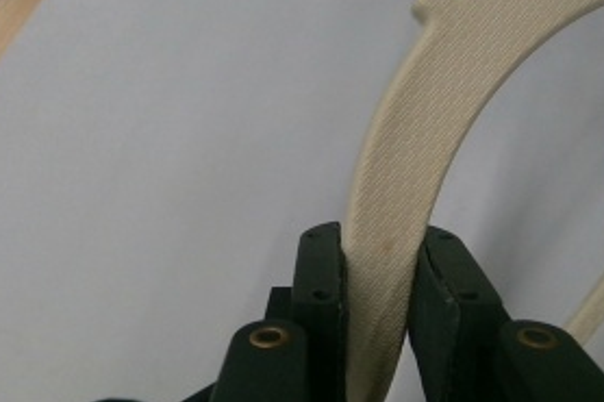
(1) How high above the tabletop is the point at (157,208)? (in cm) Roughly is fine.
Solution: Relative to the tabletop, the height of the point at (157,208) is 0 centimetres.
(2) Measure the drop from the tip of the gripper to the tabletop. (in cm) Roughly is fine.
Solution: To bring its tips level with the tabletop, the hand must descend 5 centimetres.
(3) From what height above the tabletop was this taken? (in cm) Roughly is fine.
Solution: The camera is 15 centimetres above the tabletop.
